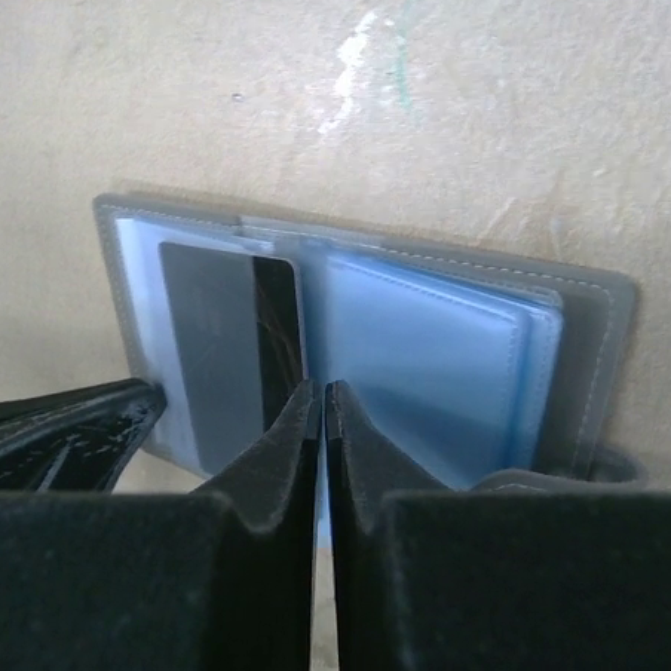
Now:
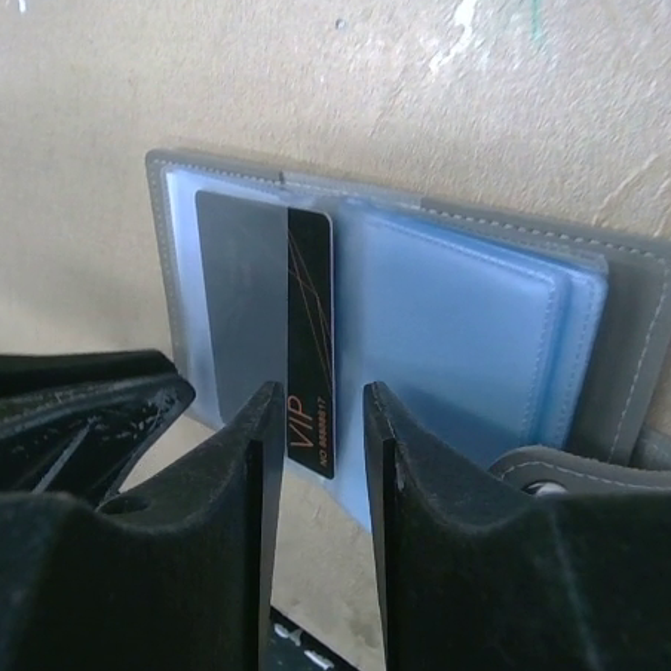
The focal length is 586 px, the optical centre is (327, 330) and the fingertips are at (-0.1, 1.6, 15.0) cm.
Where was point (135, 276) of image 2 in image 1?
[68, 337]
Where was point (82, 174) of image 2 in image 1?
[5, 242]
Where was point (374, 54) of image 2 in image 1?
[270, 122]
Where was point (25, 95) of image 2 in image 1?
out of view
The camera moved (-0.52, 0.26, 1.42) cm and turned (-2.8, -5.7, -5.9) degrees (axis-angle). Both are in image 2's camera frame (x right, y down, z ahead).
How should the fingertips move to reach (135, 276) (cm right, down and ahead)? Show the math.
In image 1: (68, 337)
Lens distortion: small, but the shift is too small to rely on once the turn is undone
Depth ≈ 23.4 cm
Right of the camera = (x - centre x) · depth / focal length = (135 - 327) · 23.4 / 586 = -7.7 cm
Down from the camera = (y - centre y) · depth / focal length = (276 - 330) · 23.4 / 586 = -2.2 cm
Offset = (right, down, depth) - fingertips = (-7.7, -2.2, 23.4) - (-0.1, 1.6, 15.0) = (-7.6, -3.8, 8.4) cm
Between the fingers? no
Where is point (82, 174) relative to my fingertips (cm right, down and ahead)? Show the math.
In image 1: (5, 242)
Lens distortion: small
Without the rotation = (5, 242) rotated by (2.8, 5.7, 5.9) degrees = (86, 189)
Shift in y = 189 - 174 = 15 px
Pixels from centre = 189 - 330 = -141 px
Depth = (focal length · move down - pixels from centre · move ahead) / shift = (586 · 0.26 - (-141) · 1.42) / 15 = (152.36 - (-200.22)) / 15 = 352.58 / 15 = 23.5 cm
Right of the camera = (x - centre x) · depth / focal length = (82 - 327) · 23.5 / 586 = -9.8 cm
Down from the camera = (y - centre y) · depth / focal length = (174 - 330) · 23.5 / 586 = -6.3 cm
Offset = (right, down, depth) - fingertips = (-9.8, -6.3, 23.5) - (-0.1, 1.6, 15.0) = (-9.7, -7.9, 8.5) cm
Between the fingers? no
